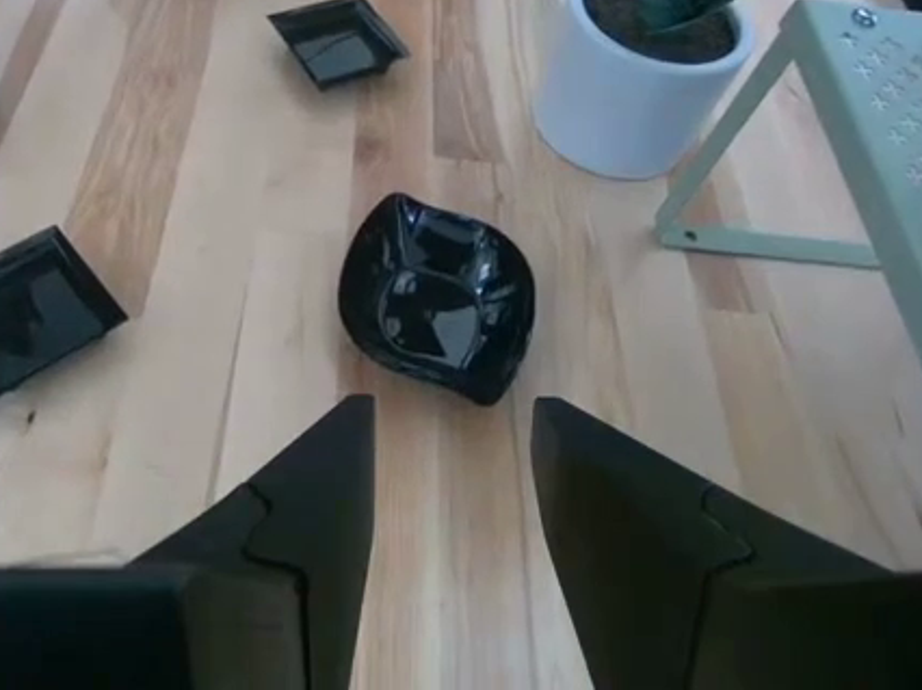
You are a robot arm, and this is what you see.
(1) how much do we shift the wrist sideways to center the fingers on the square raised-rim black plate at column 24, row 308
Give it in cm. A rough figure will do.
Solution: left by 17
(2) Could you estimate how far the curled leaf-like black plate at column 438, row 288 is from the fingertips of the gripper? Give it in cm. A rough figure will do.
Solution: 21
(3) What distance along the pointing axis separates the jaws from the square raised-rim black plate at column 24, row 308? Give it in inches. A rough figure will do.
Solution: 7
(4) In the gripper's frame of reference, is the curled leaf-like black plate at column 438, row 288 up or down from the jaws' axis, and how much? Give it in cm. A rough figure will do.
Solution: down by 5
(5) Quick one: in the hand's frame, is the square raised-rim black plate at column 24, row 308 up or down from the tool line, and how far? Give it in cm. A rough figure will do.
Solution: down by 5
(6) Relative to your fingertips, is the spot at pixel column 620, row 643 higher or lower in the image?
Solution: lower
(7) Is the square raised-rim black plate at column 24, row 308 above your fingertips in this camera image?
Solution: yes
